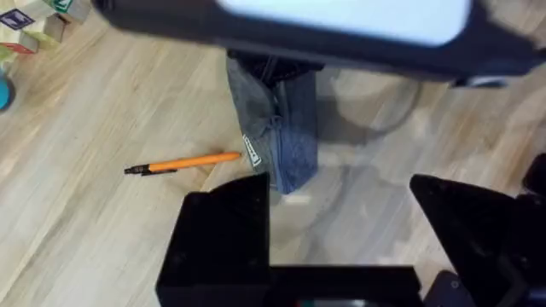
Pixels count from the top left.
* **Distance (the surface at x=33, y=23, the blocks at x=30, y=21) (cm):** 0.4
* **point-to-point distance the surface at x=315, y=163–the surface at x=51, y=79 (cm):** 36.8
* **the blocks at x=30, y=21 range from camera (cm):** 39.1
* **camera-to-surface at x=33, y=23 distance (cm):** 39.5
